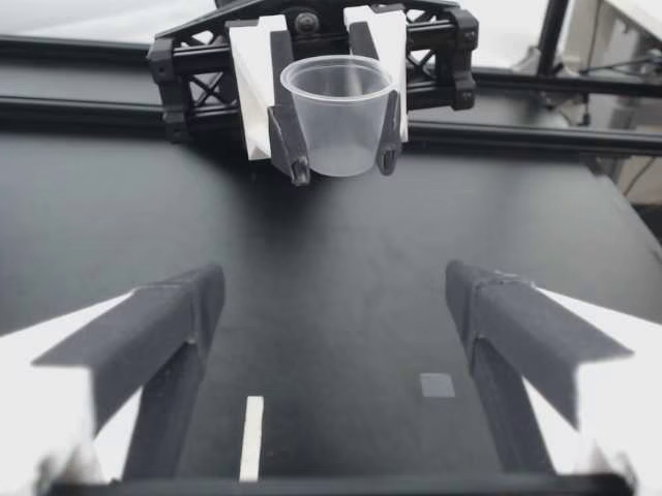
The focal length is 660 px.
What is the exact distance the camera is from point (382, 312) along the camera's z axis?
43.3 cm

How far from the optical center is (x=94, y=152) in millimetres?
575

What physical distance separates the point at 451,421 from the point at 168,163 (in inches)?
13.43

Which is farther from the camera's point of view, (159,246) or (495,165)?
(495,165)

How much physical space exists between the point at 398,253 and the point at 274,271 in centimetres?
9.4

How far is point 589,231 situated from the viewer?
0.53m

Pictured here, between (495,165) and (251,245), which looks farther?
(495,165)

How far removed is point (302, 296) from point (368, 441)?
12.3cm

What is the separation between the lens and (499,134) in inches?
25.25

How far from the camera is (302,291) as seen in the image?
444mm

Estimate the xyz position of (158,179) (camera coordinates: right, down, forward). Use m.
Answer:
(-0.160, -0.054, 0.549)

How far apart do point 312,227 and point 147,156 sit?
0.18 meters

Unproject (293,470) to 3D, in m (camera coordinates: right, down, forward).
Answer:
(-0.029, 0.113, 0.329)

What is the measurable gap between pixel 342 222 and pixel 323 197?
3.9cm

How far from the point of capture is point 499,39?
2.727 feet

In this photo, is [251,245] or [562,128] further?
[562,128]

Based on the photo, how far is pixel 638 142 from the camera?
25.67 inches

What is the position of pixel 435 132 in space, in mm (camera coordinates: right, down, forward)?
(81, -108, 638)

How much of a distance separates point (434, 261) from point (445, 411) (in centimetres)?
14.1

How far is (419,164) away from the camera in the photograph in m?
0.60

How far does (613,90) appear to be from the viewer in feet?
2.60
